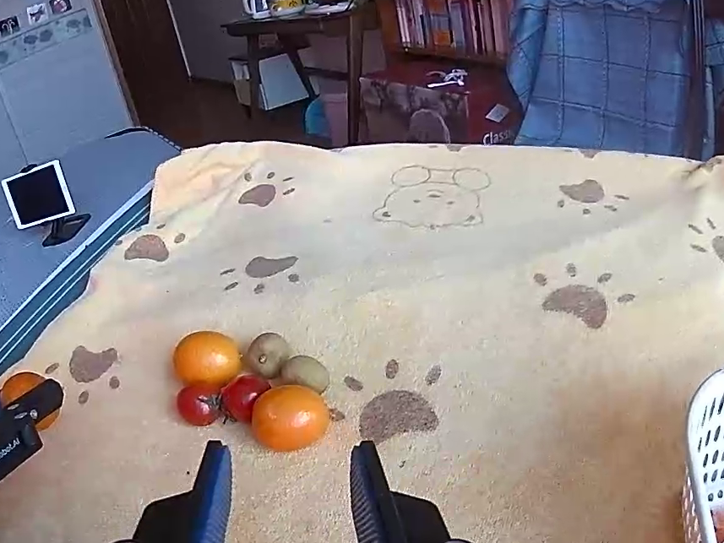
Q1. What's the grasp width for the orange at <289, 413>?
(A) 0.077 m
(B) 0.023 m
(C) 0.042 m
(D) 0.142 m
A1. (C) 0.042 m

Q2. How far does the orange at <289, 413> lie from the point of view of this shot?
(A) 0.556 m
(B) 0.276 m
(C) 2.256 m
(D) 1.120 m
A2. (B) 0.276 m

